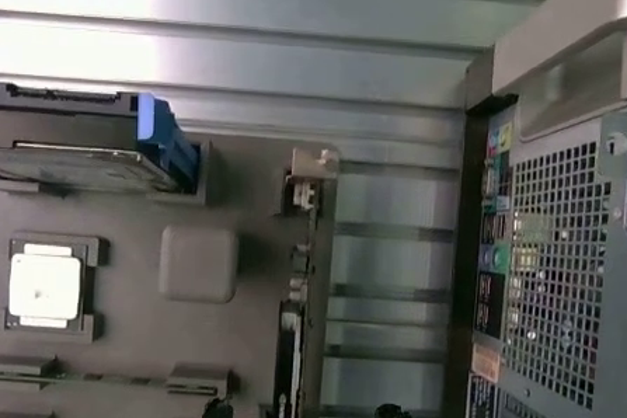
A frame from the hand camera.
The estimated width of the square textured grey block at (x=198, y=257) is 30 millimetres.
